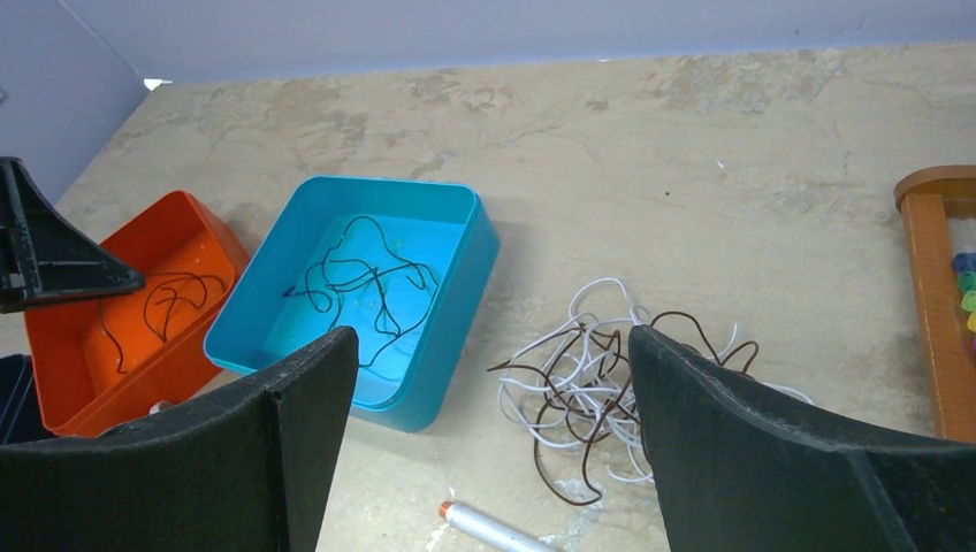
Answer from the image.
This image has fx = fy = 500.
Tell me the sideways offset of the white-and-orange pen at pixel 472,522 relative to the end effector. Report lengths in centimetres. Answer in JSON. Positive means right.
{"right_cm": -1.4}
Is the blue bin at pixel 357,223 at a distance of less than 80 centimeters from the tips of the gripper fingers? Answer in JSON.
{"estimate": true}
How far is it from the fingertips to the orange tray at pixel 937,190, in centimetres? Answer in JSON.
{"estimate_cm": 34.0}
